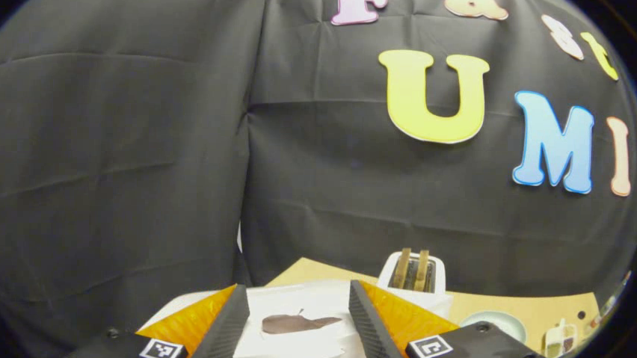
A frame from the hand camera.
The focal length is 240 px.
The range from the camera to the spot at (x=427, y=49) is 25.0 inches.
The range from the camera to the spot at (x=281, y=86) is 33.7 inches.
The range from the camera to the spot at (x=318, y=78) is 31.6 inches.
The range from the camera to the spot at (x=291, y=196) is 34.2 inches.
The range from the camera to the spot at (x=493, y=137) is 22.6 inches.
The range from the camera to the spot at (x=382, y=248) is 29.9 inches.
